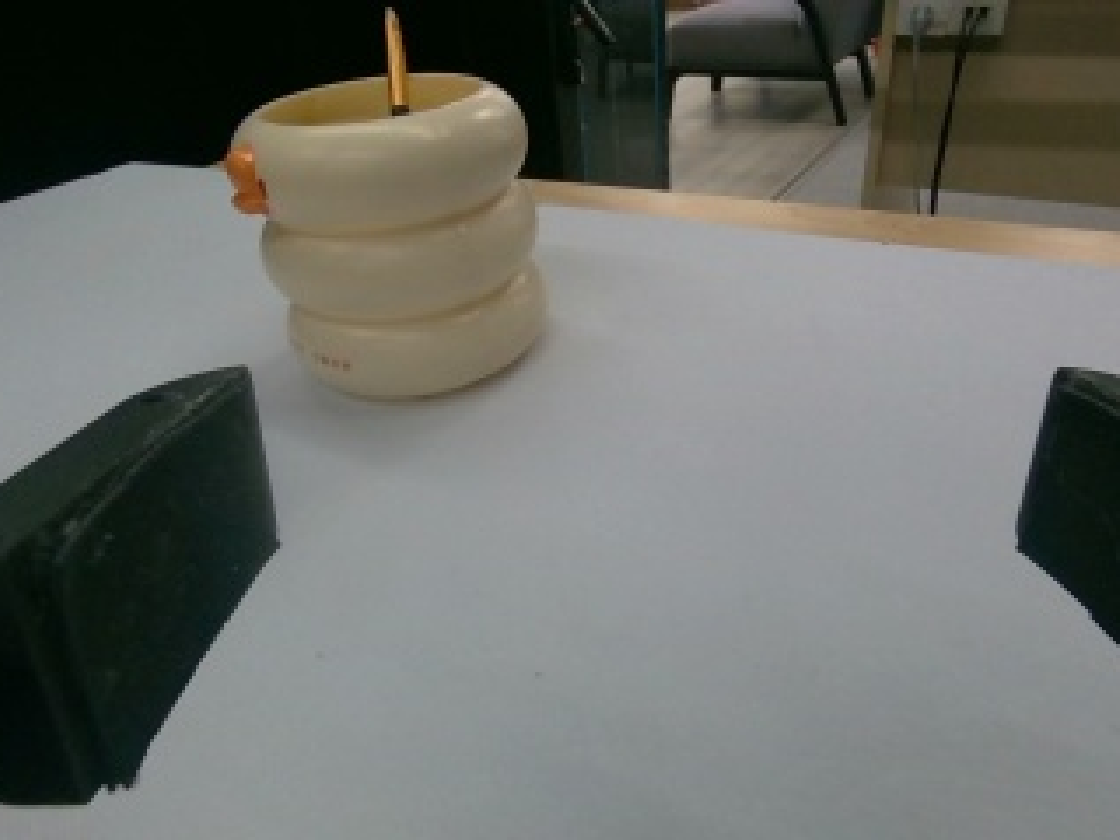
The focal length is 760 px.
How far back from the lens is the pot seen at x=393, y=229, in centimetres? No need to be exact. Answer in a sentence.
From the viewpoint of this photo, the pot seen at x=393, y=229 is 25 centimetres away.
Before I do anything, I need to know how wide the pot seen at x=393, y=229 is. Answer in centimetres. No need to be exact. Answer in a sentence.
A gripper closing on the pot seen at x=393, y=229 needs an opening of about 9 centimetres.
